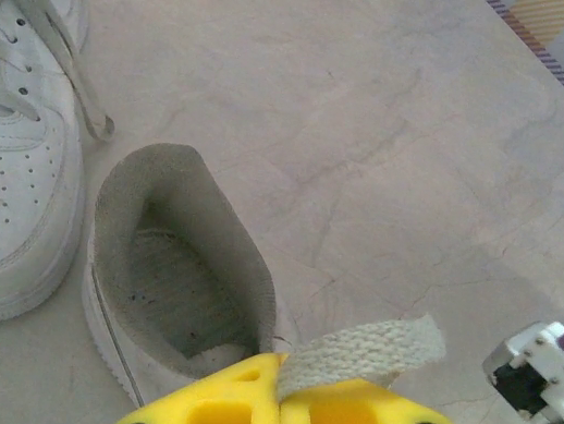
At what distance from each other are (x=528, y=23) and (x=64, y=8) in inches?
26.83

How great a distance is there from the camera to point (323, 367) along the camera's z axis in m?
0.069

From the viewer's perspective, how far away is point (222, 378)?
0.079m

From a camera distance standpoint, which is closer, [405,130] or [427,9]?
[405,130]

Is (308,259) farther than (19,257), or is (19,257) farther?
(308,259)

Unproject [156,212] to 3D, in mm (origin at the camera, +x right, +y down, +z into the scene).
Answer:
(-58, 0, 196)

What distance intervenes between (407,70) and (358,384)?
44.9 centimetres

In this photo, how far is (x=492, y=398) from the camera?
0.957ft

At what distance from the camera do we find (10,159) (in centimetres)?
19.9

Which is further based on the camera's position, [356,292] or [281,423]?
[356,292]

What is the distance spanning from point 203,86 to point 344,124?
0.421 feet

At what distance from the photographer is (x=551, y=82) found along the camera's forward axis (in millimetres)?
569

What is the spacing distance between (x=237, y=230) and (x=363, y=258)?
15.1cm

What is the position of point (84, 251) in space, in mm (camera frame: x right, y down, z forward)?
(-117, 23, 251)

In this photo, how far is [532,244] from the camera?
1.272 ft

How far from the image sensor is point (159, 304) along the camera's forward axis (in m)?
0.223

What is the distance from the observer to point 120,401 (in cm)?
21.7
